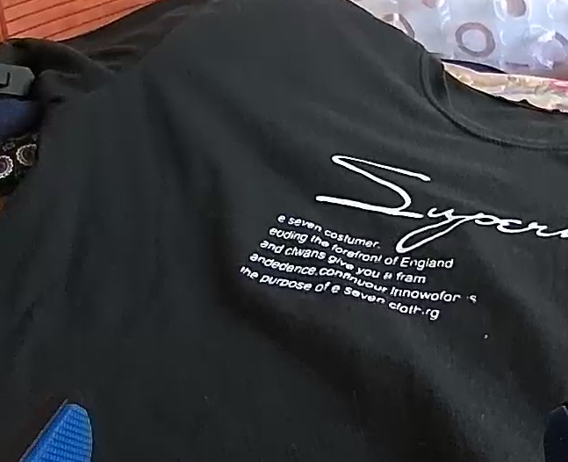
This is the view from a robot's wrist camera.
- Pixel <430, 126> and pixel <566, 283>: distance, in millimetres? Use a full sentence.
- Between pixel <430, 126> and pixel <566, 283>, the distance is 177 mm.
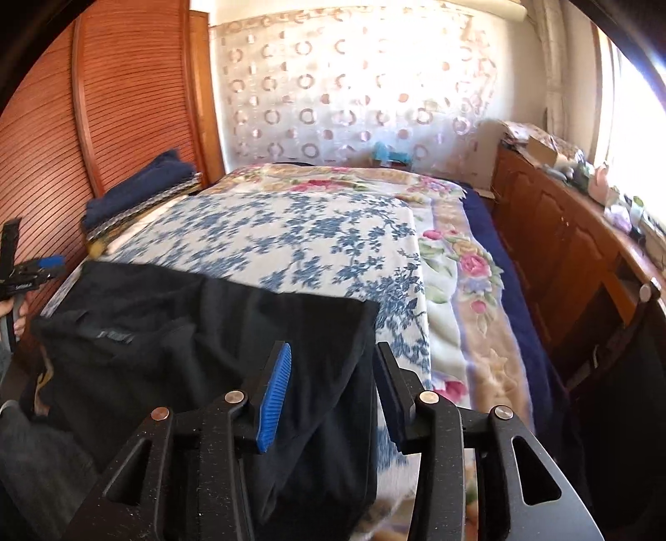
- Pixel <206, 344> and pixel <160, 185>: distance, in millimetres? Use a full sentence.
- Between pixel <206, 344> and pixel <160, 185>, the distance is 490 mm.
